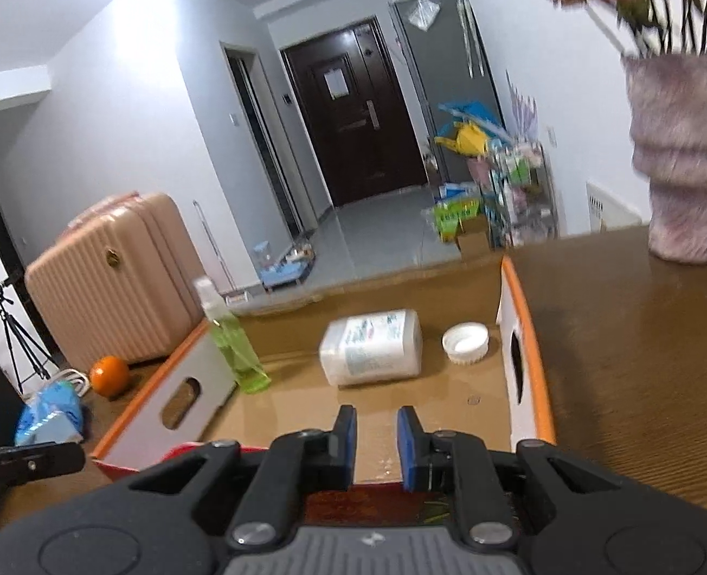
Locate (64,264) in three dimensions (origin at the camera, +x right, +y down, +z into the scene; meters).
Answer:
(-0.443, -0.044, 0.502)

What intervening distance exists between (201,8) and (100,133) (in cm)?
132.8

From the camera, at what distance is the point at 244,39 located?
3384 millimetres

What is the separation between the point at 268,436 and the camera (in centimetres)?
33.1

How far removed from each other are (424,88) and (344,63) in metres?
1.99

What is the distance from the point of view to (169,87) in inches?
93.36

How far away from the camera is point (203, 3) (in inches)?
105.33

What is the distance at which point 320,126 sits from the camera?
14.643 feet

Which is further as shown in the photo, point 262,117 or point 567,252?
point 262,117

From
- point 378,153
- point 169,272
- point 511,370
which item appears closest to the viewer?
point 511,370

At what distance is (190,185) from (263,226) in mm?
738

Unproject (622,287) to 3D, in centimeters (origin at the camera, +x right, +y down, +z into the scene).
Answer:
(28.1, -0.6, 35.5)

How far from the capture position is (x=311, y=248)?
3.36 metres

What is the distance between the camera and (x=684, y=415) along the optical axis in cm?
19.4

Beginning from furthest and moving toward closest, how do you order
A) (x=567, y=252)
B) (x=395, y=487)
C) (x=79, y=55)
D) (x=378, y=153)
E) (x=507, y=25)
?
(x=378, y=153), (x=79, y=55), (x=507, y=25), (x=567, y=252), (x=395, y=487)

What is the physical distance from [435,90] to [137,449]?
2.85 meters

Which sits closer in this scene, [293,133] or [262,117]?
[262,117]

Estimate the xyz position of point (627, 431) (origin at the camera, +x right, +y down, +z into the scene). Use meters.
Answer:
(0.180, 0.092, 0.208)

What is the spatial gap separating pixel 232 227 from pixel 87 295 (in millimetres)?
2353

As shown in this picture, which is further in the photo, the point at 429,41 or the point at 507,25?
the point at 429,41

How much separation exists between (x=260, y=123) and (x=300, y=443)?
12.853ft

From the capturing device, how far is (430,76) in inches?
99.73

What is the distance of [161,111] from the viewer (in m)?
2.46
